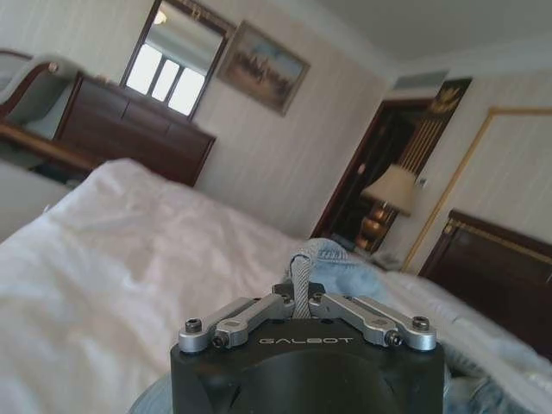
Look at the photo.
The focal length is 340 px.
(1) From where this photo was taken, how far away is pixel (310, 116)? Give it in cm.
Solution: around 371 centimetres
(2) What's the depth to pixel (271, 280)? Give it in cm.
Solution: around 96 centimetres
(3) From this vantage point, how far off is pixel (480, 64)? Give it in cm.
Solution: around 276 centimetres
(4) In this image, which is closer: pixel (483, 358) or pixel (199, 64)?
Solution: pixel (483, 358)
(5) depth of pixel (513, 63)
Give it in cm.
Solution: around 249 centimetres
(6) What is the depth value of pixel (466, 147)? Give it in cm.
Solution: around 256 centimetres
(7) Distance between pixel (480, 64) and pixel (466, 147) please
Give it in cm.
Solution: around 79 centimetres
